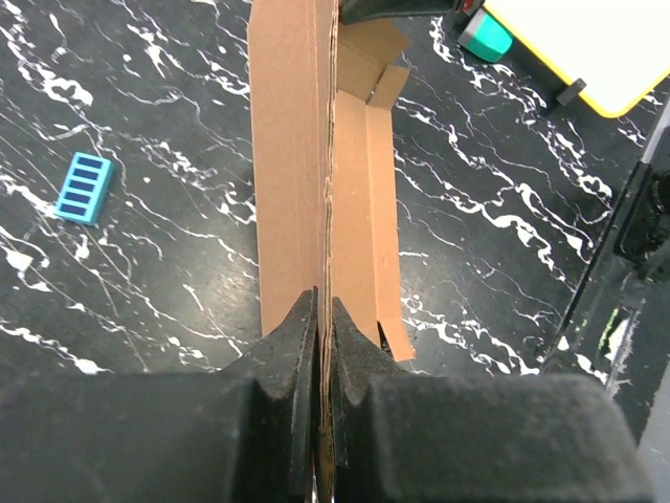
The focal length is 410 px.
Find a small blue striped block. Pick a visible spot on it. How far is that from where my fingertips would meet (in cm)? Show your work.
Where the fingertips would meet: pixel (322, 306), depth ≈ 14.9 cm
Small blue striped block: pixel (82, 194), depth ≈ 34.3 cm
Forward = object depth - fingertip depth = 34.3 - 14.9 = 19.4 cm
Right of the fingertips ≈ -20.5 cm
Down from the fingertips ≈ -6.9 cm
Total distance = sqrt(forward^2 + right^2 + down^2) = sqrt(19.4^2 + (-20.5)^2 + (-6.9)^2) = 29.1 cm
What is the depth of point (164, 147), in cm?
37.9
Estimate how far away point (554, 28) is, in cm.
44.1
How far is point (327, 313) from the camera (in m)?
0.120
